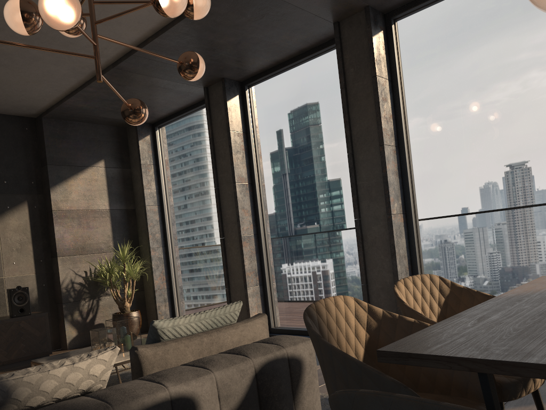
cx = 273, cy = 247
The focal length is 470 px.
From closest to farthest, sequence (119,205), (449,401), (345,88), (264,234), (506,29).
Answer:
(449,401), (506,29), (345,88), (264,234), (119,205)

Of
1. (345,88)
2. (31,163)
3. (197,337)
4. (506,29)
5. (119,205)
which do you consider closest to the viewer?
(197,337)

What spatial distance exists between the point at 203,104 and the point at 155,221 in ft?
5.98

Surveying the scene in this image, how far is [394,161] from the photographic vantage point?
416 cm

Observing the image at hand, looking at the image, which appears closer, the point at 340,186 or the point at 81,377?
the point at 81,377

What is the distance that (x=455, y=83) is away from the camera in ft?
12.8

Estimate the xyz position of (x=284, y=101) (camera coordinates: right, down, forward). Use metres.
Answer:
(0.13, -1.61, 5.16)

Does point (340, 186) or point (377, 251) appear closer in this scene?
point (377, 251)

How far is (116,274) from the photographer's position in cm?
598

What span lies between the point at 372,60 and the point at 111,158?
4.14 m

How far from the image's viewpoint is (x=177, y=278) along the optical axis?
680cm

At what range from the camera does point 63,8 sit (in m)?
2.15

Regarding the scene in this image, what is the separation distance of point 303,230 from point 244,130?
142cm

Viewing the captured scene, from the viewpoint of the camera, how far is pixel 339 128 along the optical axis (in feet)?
15.4

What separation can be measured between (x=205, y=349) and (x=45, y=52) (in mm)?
3666

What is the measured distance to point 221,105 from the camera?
18.0 ft

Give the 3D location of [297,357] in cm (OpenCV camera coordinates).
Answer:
(11, 50, 218)

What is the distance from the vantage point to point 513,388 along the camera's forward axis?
1.70 meters

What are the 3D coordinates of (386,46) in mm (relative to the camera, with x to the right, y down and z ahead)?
(1012, -1797, 4205)

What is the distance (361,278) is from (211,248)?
2.52 m

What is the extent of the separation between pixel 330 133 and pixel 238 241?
1.60 m

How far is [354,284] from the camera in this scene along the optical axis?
472 cm

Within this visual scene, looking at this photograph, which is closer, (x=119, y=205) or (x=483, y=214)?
(x=483, y=214)
